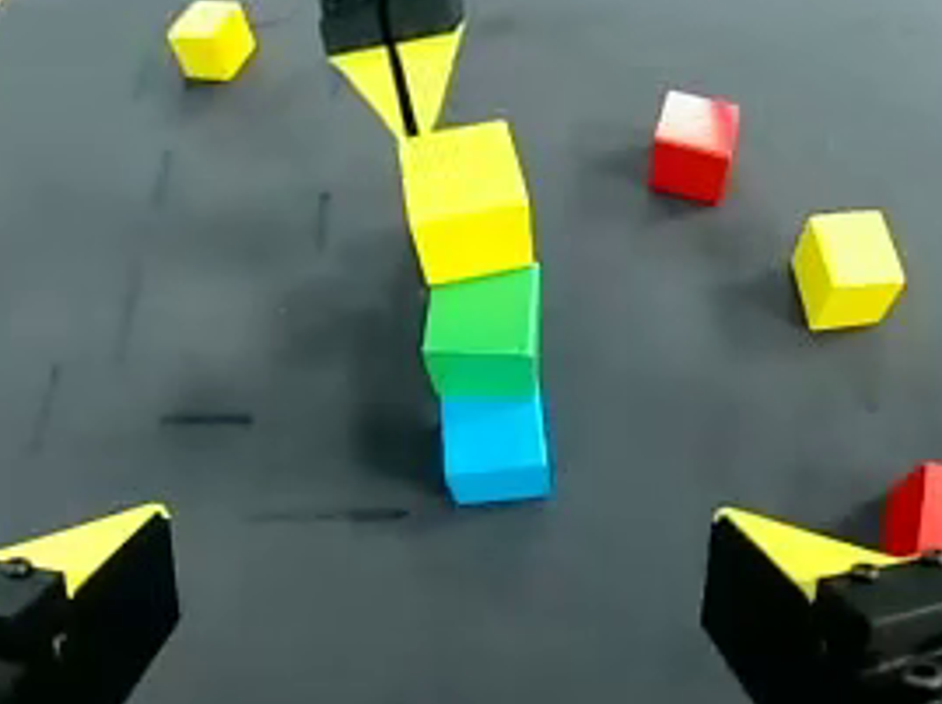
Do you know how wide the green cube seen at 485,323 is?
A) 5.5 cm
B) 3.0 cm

B)

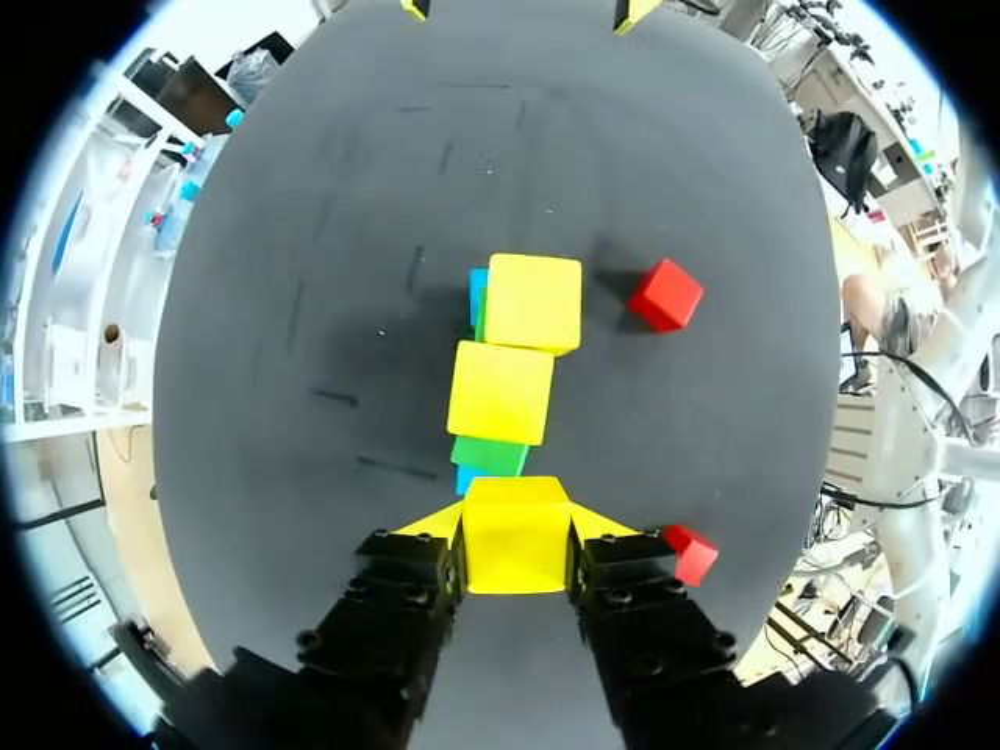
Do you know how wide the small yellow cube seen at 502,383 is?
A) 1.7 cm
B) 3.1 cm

B)

